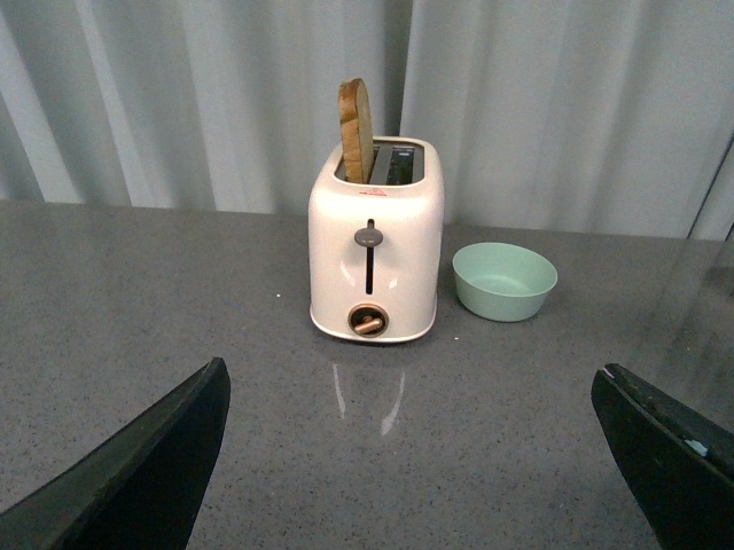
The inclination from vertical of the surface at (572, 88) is 2°.
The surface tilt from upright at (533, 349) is 90°.
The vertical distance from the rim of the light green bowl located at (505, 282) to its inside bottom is 42 millimetres.
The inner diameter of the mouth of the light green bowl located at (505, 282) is 118 millimetres.
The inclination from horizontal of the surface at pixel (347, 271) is 89°.
